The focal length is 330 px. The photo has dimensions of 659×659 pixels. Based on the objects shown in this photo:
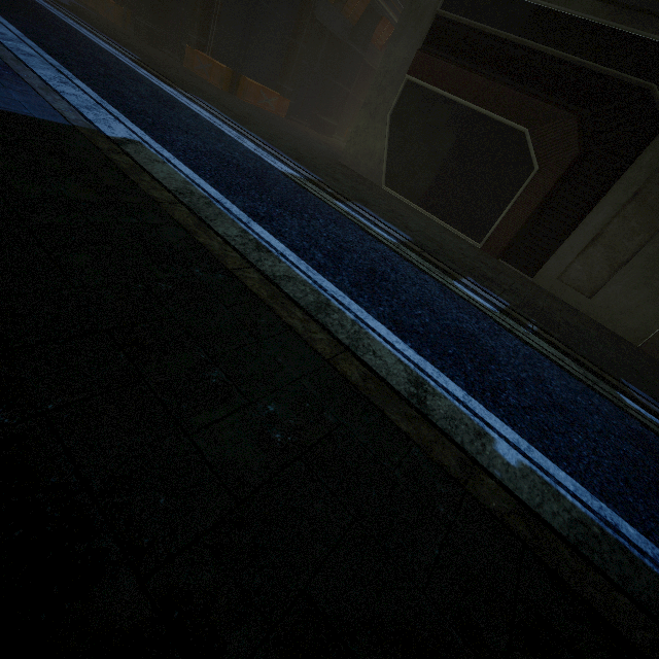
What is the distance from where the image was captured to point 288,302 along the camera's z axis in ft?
9.71

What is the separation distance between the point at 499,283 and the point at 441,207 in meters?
4.60

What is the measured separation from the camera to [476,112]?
9.84 metres

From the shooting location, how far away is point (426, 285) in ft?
17.0

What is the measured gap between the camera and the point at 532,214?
9.56 m

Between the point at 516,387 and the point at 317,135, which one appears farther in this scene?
the point at 317,135

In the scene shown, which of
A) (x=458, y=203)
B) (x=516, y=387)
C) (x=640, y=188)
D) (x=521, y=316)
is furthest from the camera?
(x=458, y=203)

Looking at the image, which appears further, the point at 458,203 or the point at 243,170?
the point at 458,203

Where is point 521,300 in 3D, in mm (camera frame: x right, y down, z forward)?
(4164, -636, 7145)

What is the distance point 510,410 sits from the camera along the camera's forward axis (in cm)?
320

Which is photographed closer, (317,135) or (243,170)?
(243,170)

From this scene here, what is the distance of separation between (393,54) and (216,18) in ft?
30.2

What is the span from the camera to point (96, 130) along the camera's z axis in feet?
14.0

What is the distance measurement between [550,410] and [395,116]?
437 inches

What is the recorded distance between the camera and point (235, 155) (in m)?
6.46

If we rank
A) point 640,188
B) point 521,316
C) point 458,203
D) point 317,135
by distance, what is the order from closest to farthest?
point 521,316
point 640,188
point 458,203
point 317,135

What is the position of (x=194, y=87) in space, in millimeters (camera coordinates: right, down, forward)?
(-4713, -8440, 11469)

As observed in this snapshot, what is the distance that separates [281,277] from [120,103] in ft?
17.7

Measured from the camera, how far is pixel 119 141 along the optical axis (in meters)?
4.44

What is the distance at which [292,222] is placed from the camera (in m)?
4.80

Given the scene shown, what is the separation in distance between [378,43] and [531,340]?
20415 millimetres

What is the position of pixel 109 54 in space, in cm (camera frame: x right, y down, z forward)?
(-638, -799, 956)

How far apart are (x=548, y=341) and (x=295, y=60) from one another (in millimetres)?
17170
